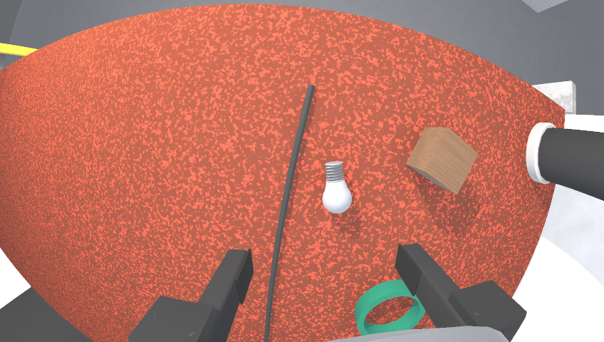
Prompt: How long is a straight line from the fingertips to the bulb seen at (336, 189)? I need it in cm. Return JSON.
Response: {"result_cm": 11.0}

Prompt: Going 20 centimetres along the direction the fingers point: short of the cube seen at (442, 158) still? Return JSON.
Response: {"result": false}

Prompt: Estimate the distance between the fingertips and the roll of tape seen at (382, 295). I need it in cm. Return JSON.
Response: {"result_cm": 18.3}

Prompt: Could you work out how far sideways the hand has to go to line up with the cube seen at (442, 158)? I need it in cm. Return JSON. Count right as positive.
Response: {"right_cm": 11.3}

